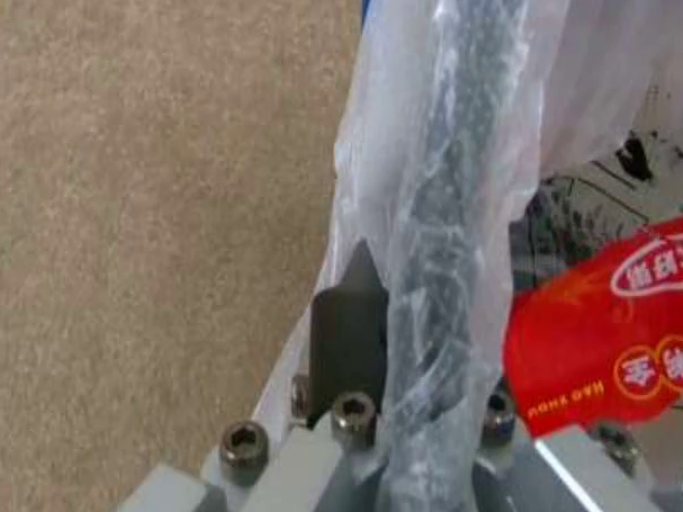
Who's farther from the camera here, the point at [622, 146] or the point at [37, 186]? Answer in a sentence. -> The point at [37, 186] lies farther out.
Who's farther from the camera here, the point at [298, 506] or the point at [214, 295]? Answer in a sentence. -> The point at [214, 295] lies farther out.
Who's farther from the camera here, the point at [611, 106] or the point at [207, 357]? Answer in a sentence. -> The point at [207, 357] lies farther out.
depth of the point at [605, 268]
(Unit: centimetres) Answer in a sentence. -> It's 21.7 cm away.
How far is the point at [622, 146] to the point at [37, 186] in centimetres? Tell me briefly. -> About 35.8 cm.
